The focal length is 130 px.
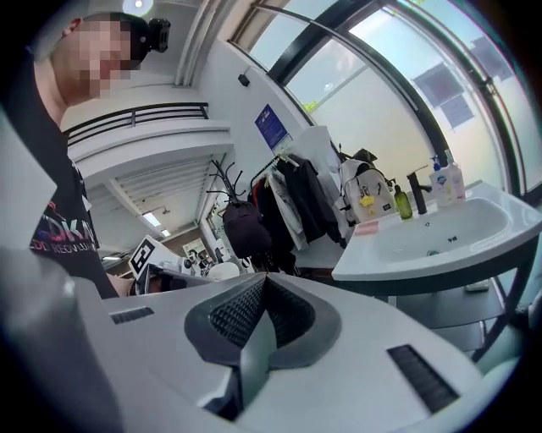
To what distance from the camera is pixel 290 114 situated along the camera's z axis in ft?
3.564

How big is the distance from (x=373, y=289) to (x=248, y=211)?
0.838 meters

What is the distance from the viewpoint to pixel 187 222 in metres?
4.701

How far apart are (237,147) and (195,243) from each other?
178.11 inches

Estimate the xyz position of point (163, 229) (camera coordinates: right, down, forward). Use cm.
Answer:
(-415.1, 69.4, 413.4)

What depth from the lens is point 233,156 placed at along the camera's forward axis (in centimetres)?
202.9

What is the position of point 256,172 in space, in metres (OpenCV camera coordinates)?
(-0.186, -0.555, 1.735)

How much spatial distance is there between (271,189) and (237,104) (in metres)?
1.503

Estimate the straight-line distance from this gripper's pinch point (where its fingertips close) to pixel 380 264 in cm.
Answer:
42.2

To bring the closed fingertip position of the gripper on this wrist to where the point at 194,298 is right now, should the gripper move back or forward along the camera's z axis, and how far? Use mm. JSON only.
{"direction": "back", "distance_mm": 44}

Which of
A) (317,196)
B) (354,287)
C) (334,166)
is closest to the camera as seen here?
(354,287)

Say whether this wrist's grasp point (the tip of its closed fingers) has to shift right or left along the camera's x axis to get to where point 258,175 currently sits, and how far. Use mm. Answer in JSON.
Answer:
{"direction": "left", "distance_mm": 118}

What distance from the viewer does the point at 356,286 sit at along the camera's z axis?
351 mm

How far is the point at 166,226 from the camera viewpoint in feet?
13.874

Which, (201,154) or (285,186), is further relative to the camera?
(201,154)

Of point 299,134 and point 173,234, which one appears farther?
point 173,234

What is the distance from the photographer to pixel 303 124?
1.129 metres

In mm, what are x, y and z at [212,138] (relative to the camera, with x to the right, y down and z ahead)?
(-871, -1137, 1725)

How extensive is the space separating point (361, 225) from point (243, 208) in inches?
31.15

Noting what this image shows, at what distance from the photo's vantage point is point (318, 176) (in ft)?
3.351

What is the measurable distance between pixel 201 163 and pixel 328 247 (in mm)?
2742

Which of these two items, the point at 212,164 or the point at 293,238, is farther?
the point at 212,164

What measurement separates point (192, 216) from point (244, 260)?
4.697m

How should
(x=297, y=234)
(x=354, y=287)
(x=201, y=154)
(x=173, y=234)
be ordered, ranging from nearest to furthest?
(x=354, y=287), (x=297, y=234), (x=201, y=154), (x=173, y=234)

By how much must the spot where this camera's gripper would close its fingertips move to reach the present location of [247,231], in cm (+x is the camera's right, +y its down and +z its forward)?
(-14.8, 8.5, 78.7)

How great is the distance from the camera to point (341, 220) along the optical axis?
2.846 ft

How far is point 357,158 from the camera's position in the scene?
30.60 inches
